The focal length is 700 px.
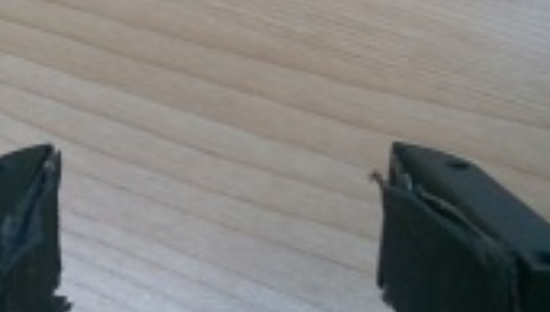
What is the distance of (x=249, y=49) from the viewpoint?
18.0 cm

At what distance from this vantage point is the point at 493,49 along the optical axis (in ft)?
0.588

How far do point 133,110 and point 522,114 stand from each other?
0.090 meters

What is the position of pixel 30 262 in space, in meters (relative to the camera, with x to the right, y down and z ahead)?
(-0.029, 0.013, 0.080)

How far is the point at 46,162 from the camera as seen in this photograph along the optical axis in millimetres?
91

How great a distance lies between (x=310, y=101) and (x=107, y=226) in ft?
0.186

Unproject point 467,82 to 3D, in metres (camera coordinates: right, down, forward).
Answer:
(0.044, -0.017, 0.174)

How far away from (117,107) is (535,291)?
11.7cm

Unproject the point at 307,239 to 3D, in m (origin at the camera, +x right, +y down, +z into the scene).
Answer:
(0.006, 0.018, 0.149)

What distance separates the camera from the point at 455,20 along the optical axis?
185 millimetres

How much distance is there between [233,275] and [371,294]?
0.028 meters

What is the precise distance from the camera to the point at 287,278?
0.473 feet

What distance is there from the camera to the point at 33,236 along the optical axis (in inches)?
3.19

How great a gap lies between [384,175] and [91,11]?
91mm

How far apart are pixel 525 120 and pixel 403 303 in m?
0.081

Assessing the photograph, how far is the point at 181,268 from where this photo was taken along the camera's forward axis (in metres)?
0.145

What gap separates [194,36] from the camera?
0.598 ft

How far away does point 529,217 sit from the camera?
85mm
